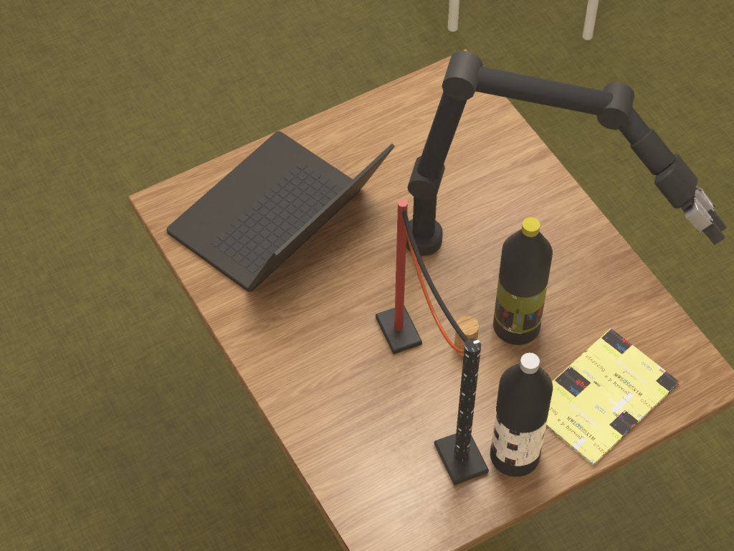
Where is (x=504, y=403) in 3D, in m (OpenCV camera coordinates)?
(0.225, 0.209, 2.582)

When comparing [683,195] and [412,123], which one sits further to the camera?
[412,123]

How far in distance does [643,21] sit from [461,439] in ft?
7.04

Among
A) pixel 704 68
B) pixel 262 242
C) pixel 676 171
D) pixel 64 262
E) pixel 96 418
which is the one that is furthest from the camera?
pixel 704 68

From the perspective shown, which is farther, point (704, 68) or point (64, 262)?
point (704, 68)

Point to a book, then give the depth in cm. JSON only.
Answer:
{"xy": [605, 395], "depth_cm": 283.7}

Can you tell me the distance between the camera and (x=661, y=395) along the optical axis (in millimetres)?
2837

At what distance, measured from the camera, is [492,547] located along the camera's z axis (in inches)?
139.78

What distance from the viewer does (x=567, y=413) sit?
281.5 cm

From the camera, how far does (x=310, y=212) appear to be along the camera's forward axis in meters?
3.07

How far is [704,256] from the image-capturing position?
401.2 cm

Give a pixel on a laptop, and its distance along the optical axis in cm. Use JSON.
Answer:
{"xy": [267, 209], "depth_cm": 307.1}

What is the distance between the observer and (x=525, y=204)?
309.7 cm

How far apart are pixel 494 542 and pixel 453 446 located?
85.3 centimetres

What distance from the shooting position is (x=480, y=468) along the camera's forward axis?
2746 mm

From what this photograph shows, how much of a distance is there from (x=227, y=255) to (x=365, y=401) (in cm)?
41.0

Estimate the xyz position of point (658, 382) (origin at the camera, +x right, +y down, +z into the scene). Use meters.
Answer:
(0.526, 0.193, 2.852)

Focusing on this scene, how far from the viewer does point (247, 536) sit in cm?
356.5

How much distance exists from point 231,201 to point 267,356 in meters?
0.36
